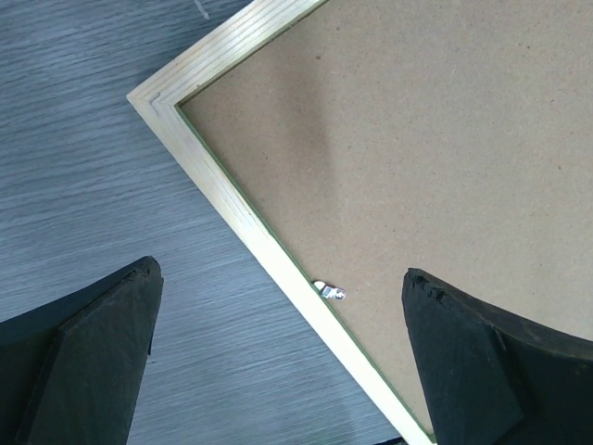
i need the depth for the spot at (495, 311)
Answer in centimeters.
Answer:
9.8 centimeters
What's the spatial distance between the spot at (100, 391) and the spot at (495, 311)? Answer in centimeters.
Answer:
10.0 centimeters
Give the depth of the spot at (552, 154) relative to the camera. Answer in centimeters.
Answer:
23.6 centimeters
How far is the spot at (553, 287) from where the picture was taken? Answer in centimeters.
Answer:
28.2 centimeters
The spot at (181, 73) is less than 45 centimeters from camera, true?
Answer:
yes
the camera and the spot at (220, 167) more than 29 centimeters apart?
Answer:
no
